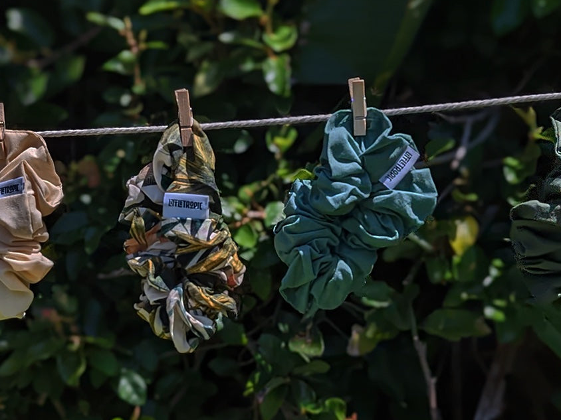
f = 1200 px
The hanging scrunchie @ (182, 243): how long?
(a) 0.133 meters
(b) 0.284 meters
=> a
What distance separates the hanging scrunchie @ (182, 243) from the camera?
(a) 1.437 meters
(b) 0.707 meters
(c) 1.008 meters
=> b
